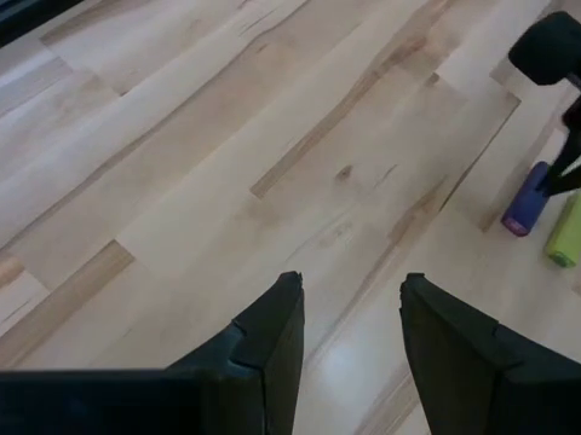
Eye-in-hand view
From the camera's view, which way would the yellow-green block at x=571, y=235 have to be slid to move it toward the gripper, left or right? Left
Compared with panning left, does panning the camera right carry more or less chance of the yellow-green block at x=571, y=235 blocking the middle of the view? More
